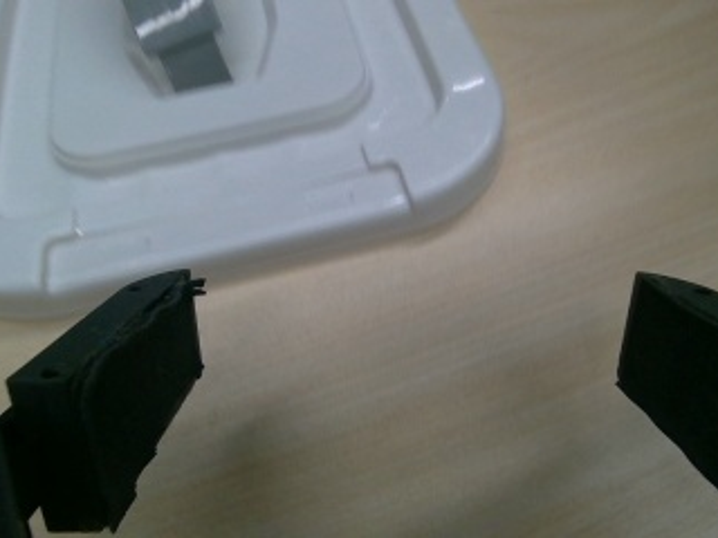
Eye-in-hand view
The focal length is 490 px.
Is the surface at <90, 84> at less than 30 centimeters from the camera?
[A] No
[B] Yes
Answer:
B
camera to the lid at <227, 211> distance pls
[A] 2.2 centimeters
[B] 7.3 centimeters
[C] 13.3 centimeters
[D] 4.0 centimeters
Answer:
C
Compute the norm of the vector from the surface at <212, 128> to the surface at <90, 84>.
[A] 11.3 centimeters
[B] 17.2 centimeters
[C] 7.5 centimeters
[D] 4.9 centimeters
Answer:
D
